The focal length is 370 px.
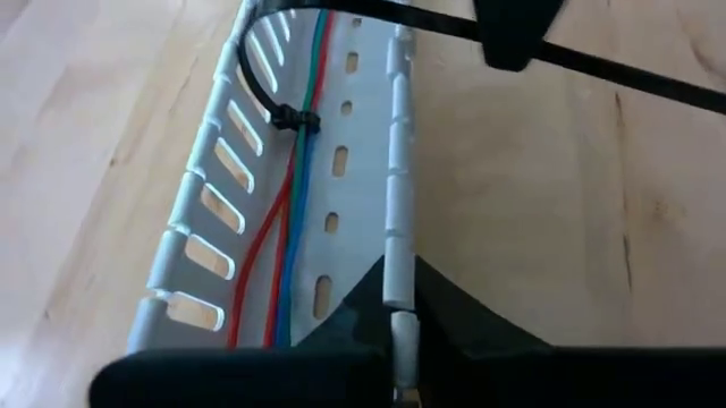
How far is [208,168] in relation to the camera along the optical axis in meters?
0.11

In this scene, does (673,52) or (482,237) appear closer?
(482,237)

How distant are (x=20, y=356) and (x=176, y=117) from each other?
0.10 metres

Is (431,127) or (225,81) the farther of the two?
(431,127)

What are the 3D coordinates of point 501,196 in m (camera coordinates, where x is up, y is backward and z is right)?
(0.004, -0.125, 0.046)

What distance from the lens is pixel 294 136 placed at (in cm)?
14.2

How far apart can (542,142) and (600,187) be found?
25 millimetres

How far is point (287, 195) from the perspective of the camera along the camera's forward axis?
0.13 metres

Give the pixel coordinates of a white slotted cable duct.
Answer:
(340,170)

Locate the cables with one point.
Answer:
[297,193]

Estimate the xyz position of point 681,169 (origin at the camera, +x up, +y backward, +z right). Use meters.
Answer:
(0.013, -0.124, 0.107)

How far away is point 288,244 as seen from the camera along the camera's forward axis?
12.4 cm

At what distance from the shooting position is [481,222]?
4.80 inches

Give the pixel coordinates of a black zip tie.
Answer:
(297, 117)

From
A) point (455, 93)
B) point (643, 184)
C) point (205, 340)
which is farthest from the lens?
point (455, 93)

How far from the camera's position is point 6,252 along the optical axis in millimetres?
133

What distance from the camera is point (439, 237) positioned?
12.1 centimetres

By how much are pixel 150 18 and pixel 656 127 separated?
0.23m

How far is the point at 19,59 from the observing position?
7.14 inches

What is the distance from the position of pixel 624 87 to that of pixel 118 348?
20.1cm
